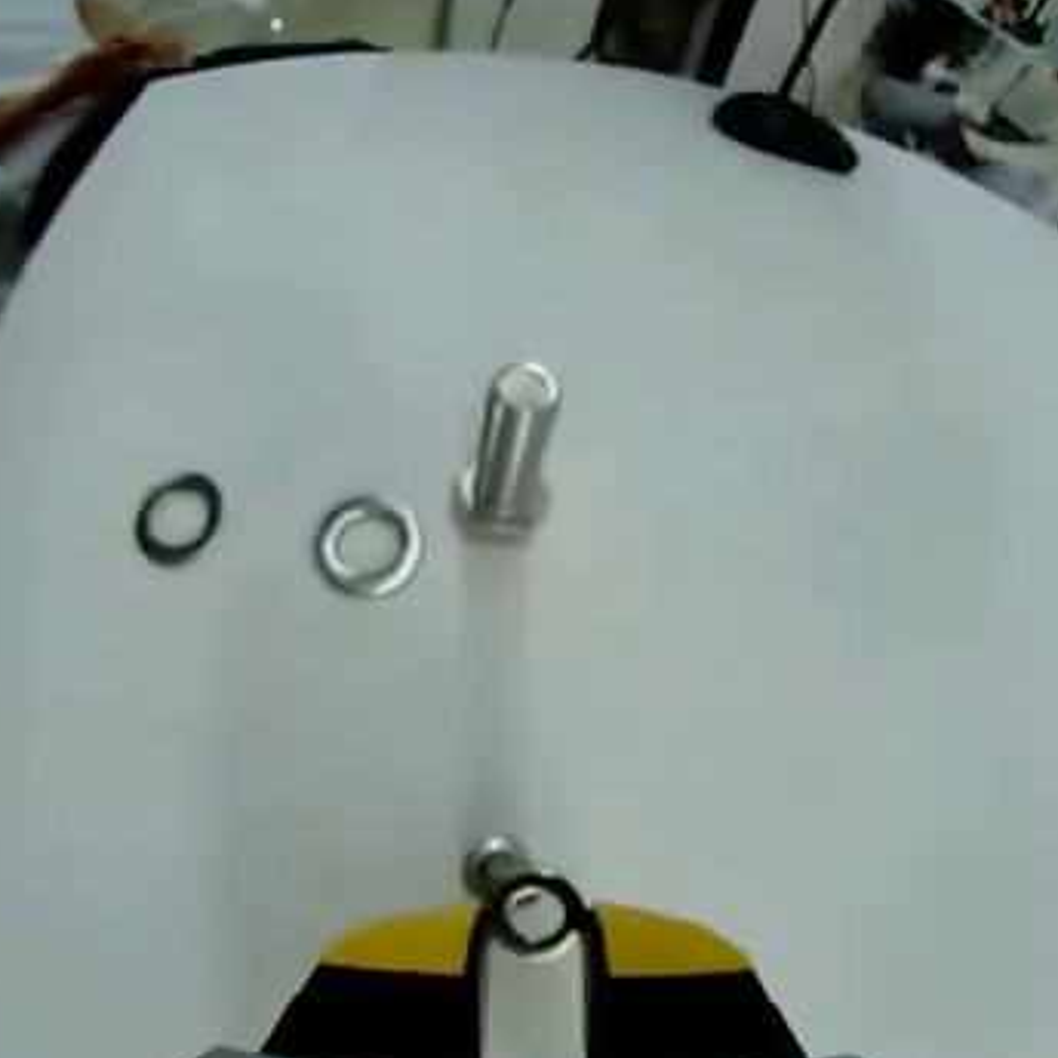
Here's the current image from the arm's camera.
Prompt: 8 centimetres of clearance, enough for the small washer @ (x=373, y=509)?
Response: Yes

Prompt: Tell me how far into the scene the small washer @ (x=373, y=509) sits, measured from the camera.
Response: 21.4 centimetres.

